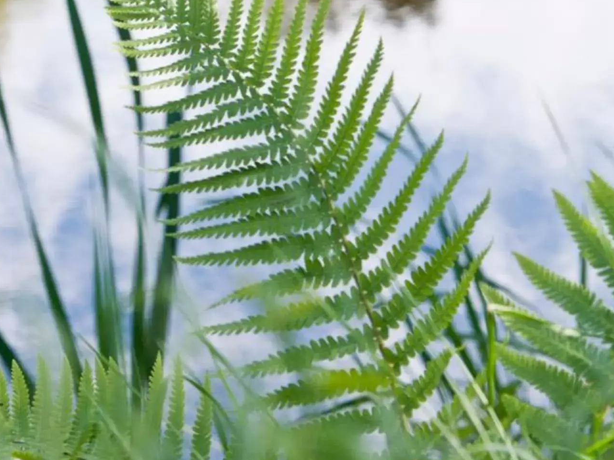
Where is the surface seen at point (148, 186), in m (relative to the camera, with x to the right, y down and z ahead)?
(-0.18, -0.05, 1.54)

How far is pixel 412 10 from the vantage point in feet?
6.78

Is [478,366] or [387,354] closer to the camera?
[387,354]

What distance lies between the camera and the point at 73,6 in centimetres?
100

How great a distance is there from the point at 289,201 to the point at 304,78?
0.07 metres

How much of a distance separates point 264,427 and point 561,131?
1.20 m

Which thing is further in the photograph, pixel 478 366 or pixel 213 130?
pixel 478 366

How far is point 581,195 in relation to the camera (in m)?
1.52

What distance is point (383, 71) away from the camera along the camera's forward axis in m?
1.87

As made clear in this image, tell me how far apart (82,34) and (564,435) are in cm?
51

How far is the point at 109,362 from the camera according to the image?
0.62m

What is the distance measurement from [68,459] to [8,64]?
1364 millimetres

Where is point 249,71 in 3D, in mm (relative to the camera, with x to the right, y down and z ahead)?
(-31, -88, 733)

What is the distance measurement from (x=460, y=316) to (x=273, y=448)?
0.86 m

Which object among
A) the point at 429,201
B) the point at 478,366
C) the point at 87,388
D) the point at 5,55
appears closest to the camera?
the point at 87,388

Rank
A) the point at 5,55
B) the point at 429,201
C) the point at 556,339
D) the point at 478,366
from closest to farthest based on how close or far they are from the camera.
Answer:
the point at 556,339 < the point at 478,366 < the point at 429,201 < the point at 5,55

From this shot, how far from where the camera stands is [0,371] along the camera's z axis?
66 cm

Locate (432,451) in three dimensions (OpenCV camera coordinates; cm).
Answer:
(7, 12, 73)

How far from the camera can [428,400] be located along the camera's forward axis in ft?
3.22

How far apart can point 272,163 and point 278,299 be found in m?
0.15

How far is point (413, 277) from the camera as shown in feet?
2.37

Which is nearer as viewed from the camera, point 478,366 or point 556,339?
point 556,339

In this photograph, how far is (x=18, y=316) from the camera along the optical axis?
4.68 ft
